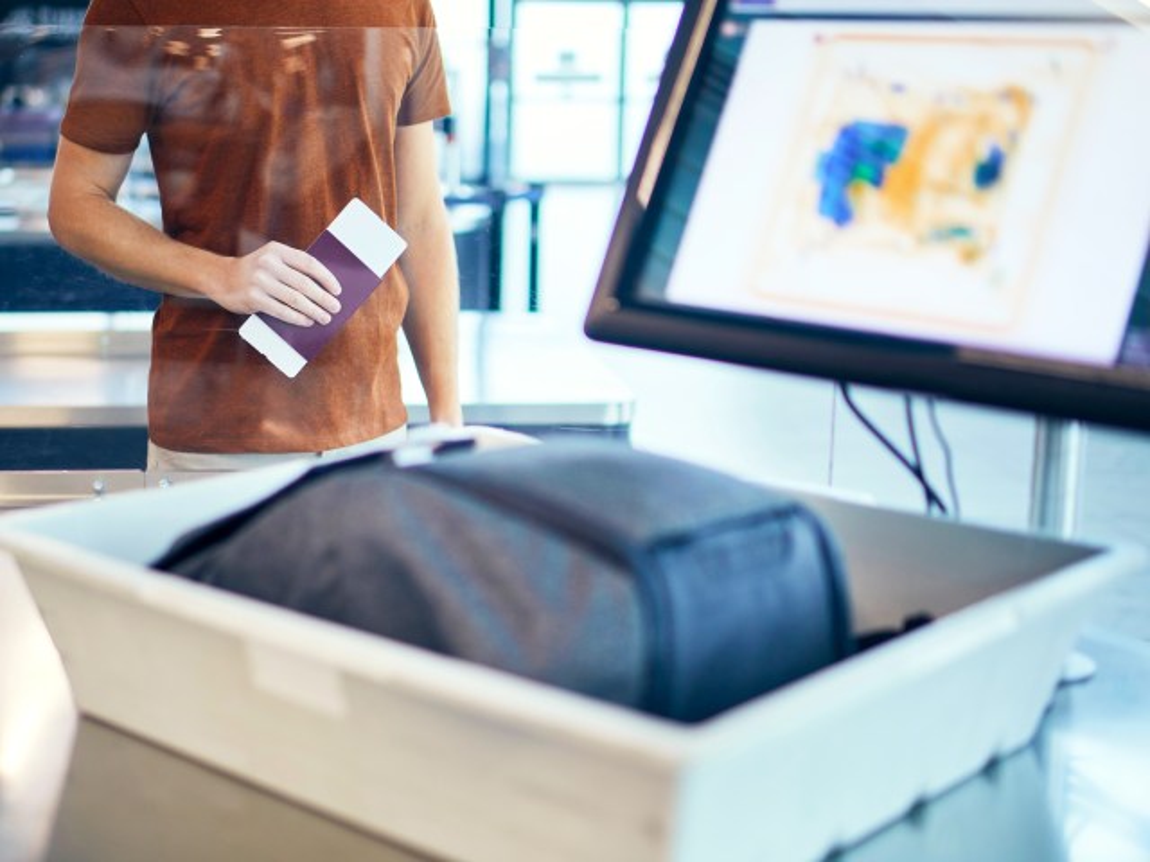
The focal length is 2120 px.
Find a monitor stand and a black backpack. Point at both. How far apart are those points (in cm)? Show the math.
Monitor stand: at (1059, 501), depth ~ 153.2 cm
Black backpack: at (554, 570), depth ~ 116.9 cm
Offset across the image ~ 36.3 cm
Depth offset = 153.2 - 116.9 = 36.3 cm
Total distance = sqrt(offset across the image**2 + depth offset**2) = sqrt(36.3**2 + 36.3**2) = 51.3 cm
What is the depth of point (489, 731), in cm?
107.6
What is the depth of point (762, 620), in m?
1.20
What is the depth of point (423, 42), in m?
2.20
